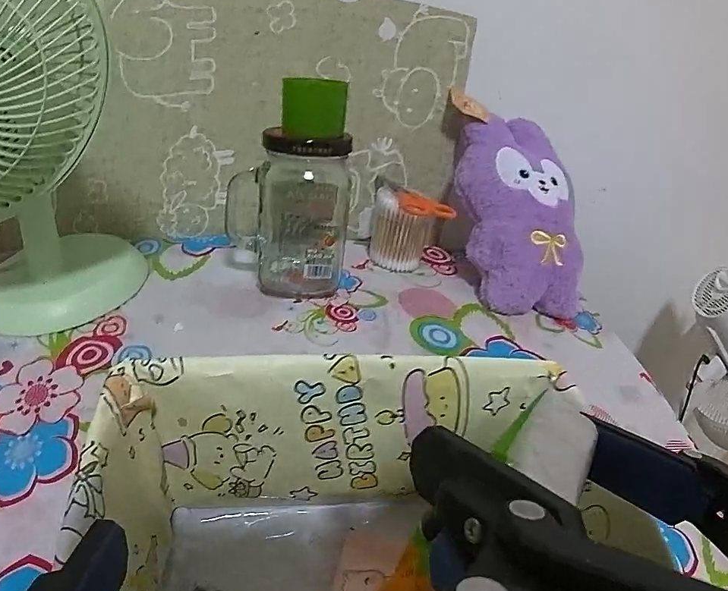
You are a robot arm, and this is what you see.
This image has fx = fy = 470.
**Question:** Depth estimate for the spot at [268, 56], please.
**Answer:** 42.8 centimetres

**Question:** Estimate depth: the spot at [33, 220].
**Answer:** 32.7 centimetres

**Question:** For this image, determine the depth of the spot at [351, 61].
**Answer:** 44.8 centimetres

